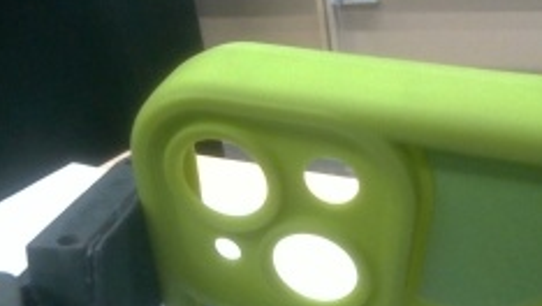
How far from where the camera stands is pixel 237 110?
6.9 centimetres

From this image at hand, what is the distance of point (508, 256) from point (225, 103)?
44 mm

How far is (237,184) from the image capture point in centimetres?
56.8

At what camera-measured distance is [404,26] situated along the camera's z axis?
1.600m

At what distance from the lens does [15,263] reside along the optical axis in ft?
1.572

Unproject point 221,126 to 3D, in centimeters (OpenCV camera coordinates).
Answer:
(-0.7, -0.4, 7.2)

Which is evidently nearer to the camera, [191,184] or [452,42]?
[191,184]

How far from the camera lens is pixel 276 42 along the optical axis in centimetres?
188.8

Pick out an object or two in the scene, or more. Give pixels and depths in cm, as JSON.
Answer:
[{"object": "case", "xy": [436, 256], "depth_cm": 7.0}]

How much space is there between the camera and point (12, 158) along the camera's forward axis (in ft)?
4.565

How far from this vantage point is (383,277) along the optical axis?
7.3 centimetres

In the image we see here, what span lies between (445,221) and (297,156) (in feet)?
0.073

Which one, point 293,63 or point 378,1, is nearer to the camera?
point 293,63

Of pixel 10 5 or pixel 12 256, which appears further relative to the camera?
pixel 10 5

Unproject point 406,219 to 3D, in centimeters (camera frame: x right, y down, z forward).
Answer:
(1.8, 0.9, 6.7)

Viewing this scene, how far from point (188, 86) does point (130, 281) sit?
3.3 cm

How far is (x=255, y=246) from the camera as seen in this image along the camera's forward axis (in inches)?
3.11
